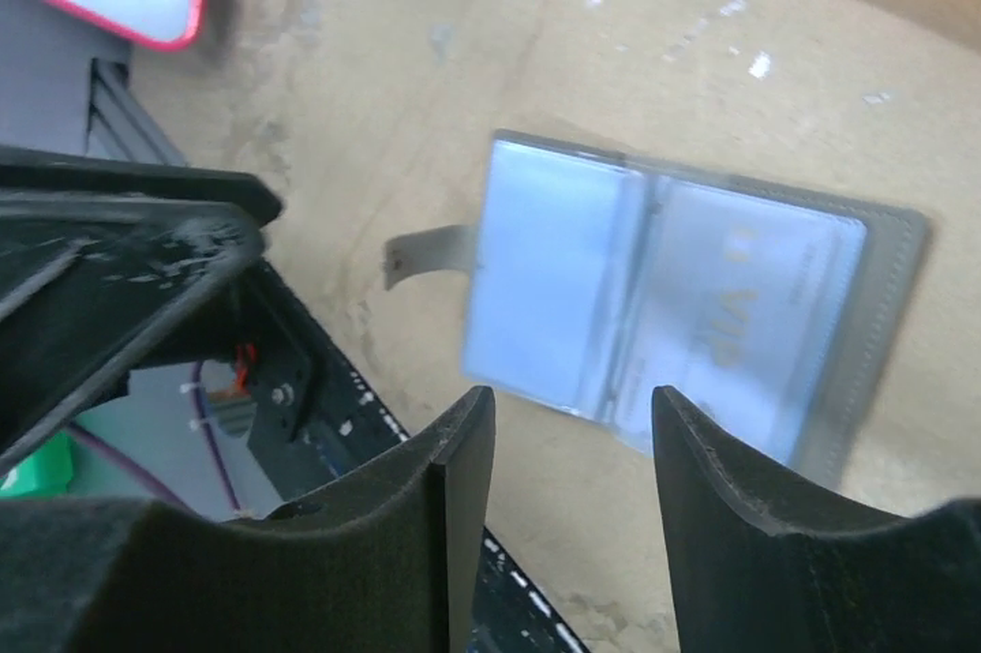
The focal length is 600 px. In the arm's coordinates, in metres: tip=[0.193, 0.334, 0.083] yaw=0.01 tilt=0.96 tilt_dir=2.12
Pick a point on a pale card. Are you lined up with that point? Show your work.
Pale card: at (755, 314)
Spot straight below the gripper: (684, 365)
Gap right in the picture: about 0.024 m
Gap up in the picture: about 0.018 m
Picture right, in the arm's axes = (cos(yaw), sin(yaw)) = (cos(0.01), sin(0.01)) = (1.000, 0.010)
Picture up, in the arm's axes = (-sin(yaw), cos(yaw)) = (-0.010, 1.000)
Move = gap right * picture right + gap up * picture up = 0.024 * (1.000, 0.010) + 0.018 * (-0.010, 1.000) = (0.024, 0.018) m
Goal = tip + move = (0.193, 0.334) + (0.024, 0.018) = (0.217, 0.352) m
Length of the move = sqrt(0.024^2 + 0.018^2) = 0.030 m
Lined up (within 0.02 m)? 0.030 >= 0.02, so no
